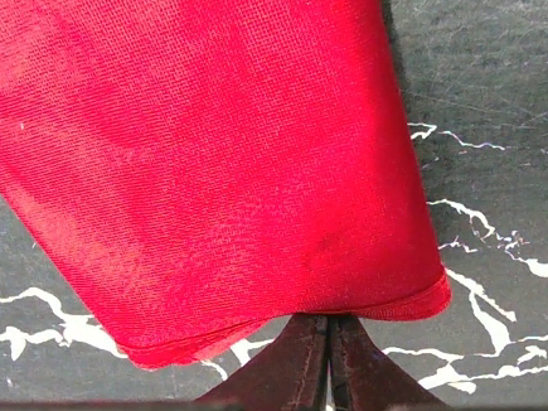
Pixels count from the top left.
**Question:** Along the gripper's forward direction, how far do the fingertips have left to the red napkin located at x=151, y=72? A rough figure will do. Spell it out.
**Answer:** One centimetre

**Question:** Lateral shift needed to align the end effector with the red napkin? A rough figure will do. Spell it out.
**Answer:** Left by three centimetres

